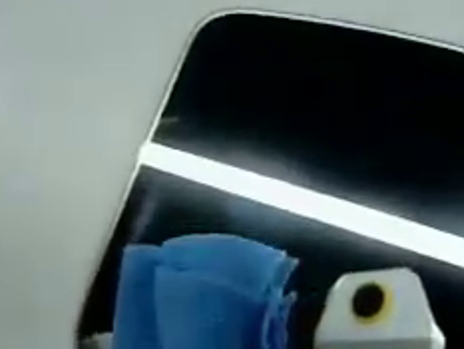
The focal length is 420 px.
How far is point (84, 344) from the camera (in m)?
0.152
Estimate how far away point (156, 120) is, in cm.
16.5
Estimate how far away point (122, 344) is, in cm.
11.6
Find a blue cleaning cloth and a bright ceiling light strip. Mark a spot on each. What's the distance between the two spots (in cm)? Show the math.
Blue cleaning cloth: pixel (204, 302), depth ≈ 10.7 cm
Bright ceiling light strip: pixel (335, 212), depth ≈ 12.8 cm
Gap in the image plane ≈ 4.8 cm
Depth gap = 12.8 - 10.7 = 2.1 cm
Total distance = sqrt(gap in the image plane^2 + depth gap^2) = sqrt(4.8^2 + 2.1^2) = 5.2 cm
